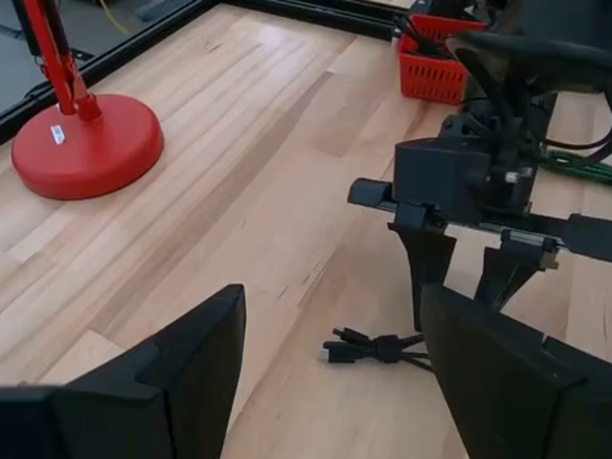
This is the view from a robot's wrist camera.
The surface at (557,282) nearer to the lens than the surface at (465,434)?
(1) No
(2) Yes
1
how far away is the surface at (64,214) from the camera in this shot
(1) 39.4 centimetres
(2) 83.5 centimetres
1
Camera distance of the surface at (488,142)?
(1) 11.8 centimetres
(2) 25.1 centimetres
(3) 5.6 centimetres
2
Using depth, how far is the surface at (355,306) from the surface at (596,46)?
(1) 10.8 centimetres
(2) 5.2 centimetres
(3) 45.9 centimetres
(4) 22.2 centimetres
4
distance from camera to the surface at (496,93)?
(1) 24.2 centimetres
(2) 10.1 centimetres
(3) 15.7 centimetres
1
What distance is there between the surface at (496,93) and the surface at (64,214)?
(1) 37.4 centimetres
(2) 17.3 centimetres
(3) 54.8 centimetres
(4) 25.4 centimetres
1
closer one? the surface at (355,306) / the surface at (596,46)
(1) the surface at (596,46)
(2) the surface at (355,306)
1
Estimate the distance that separates the surface at (557,282) and the surface at (465,434).
(1) 17.8 centimetres
(2) 10.0 centimetres
(3) 31.8 centimetres
3
